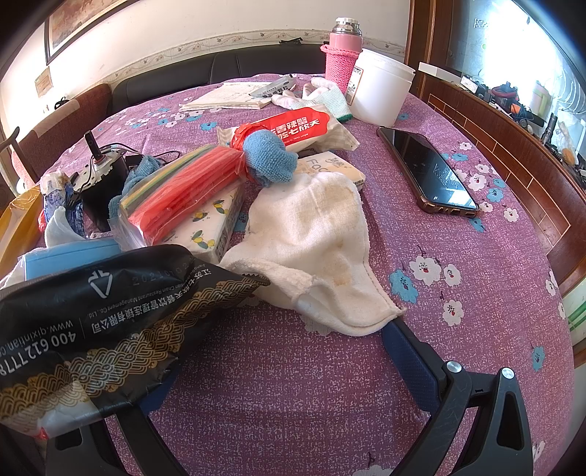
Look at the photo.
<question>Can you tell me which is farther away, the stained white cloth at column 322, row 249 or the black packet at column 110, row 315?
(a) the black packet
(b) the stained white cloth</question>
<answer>b</answer>
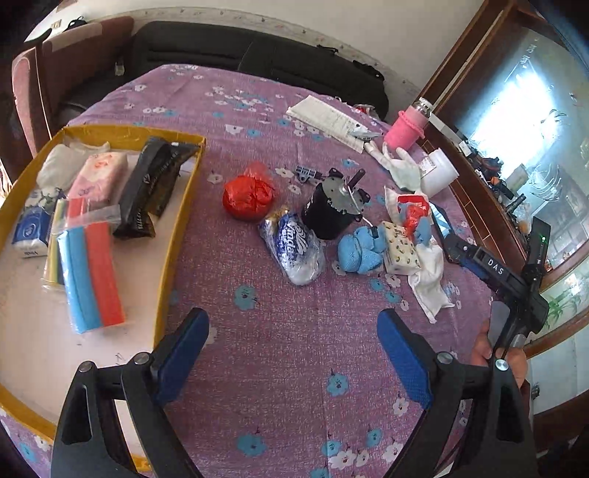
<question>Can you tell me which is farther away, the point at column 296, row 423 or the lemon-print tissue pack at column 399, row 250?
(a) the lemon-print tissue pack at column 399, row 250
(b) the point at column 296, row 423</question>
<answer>a</answer>
